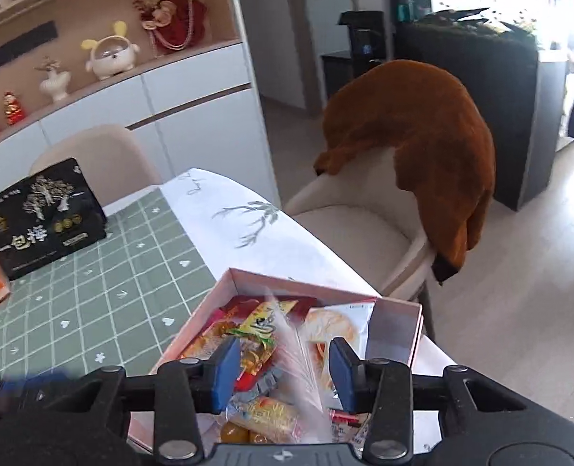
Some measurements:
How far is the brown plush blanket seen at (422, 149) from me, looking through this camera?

I'd estimate 76 centimeters.

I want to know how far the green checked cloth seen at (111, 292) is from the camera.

Close to 46 centimeters.

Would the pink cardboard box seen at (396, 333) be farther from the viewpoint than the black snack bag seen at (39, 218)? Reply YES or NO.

NO.

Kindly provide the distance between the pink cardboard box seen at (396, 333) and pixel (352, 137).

About 76 centimeters apart.

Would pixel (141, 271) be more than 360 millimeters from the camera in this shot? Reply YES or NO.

YES.

